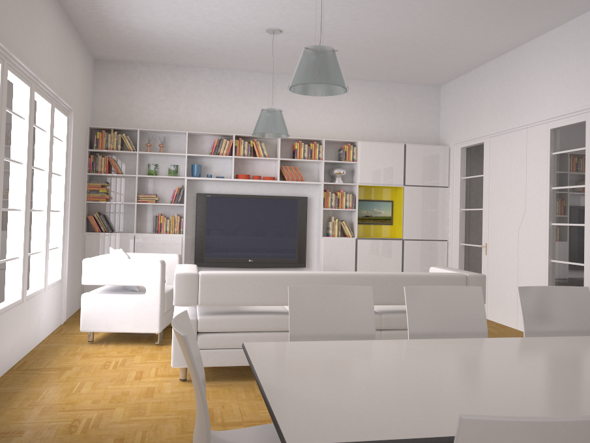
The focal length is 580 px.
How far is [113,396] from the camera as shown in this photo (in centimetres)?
417

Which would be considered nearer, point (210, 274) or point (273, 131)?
point (210, 274)

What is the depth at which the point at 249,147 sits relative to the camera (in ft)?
27.6

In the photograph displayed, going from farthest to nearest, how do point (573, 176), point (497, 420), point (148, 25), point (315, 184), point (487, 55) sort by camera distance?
point (315, 184), point (487, 55), point (148, 25), point (573, 176), point (497, 420)

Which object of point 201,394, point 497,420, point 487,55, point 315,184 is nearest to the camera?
point 497,420

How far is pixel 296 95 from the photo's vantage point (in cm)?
889

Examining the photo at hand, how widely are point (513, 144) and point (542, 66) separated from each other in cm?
102

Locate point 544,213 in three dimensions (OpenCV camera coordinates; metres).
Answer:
(2.85, -0.10, 6.54)

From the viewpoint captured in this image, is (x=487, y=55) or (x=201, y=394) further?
(x=487, y=55)

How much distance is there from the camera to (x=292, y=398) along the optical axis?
6.11ft

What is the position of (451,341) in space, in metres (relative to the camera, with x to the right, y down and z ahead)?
(0.75, 0.58, 2.78)

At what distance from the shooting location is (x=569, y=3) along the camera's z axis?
562 cm

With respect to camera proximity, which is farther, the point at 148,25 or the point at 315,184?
the point at 315,184

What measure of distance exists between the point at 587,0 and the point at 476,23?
1.14 meters

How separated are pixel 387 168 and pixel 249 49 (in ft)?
9.06

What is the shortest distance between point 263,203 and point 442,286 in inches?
217

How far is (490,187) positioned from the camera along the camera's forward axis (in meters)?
7.72

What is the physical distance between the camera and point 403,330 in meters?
4.84

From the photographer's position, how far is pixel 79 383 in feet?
14.7

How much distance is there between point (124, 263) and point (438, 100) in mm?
5884

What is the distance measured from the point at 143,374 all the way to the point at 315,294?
88.2 inches

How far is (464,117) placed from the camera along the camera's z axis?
8.49 metres

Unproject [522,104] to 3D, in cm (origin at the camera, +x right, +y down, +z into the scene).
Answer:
(280, -143, 699)
